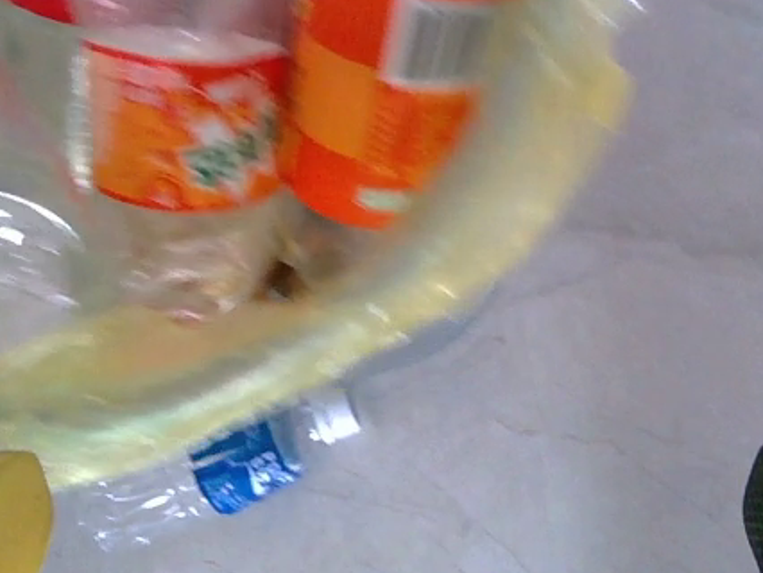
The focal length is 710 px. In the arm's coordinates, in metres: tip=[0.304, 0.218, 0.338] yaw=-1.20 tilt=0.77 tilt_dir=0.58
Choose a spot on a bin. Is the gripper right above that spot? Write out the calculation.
Bin: at (412, 307)
Going straight down, the gripper lands at: (510, 442)
Offset right in the image: about -0.005 m
Offset up in the image: about 0.031 m
Image right, in the arm's axes = (cos(yaw), sin(yaw)) = (cos(-1.20), sin(-1.20)) = (0.362, -0.932)
Image up, in the arm's axes = (-sin(yaw), cos(yaw)) = (0.932, 0.362)
Move = offset right * image right + offset up * image up = -0.005 * (0.362, -0.932) + 0.031 * (0.932, 0.362) = (0.027, 0.016) m
Goal = tip + move = (0.304, 0.218) + (0.027, 0.016) = (0.331, 0.234) m
Length of the move = sqrt(0.027^2 + 0.016^2) = 0.031 m
Lined up (within 0.02 m)? 0.031 >= 0.02, so no
